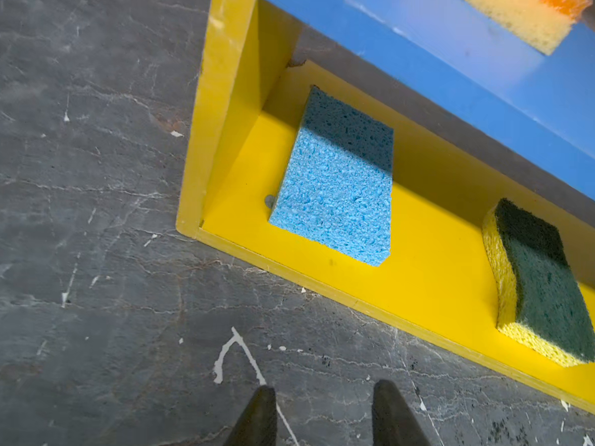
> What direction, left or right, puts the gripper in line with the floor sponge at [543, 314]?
right
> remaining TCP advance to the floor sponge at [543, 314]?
11.7 centimeters
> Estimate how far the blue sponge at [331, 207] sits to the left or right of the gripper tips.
0.4 centimeters right
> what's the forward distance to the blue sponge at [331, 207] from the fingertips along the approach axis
13.0 centimeters
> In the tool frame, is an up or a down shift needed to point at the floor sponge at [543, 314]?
down
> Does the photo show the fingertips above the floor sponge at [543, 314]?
no
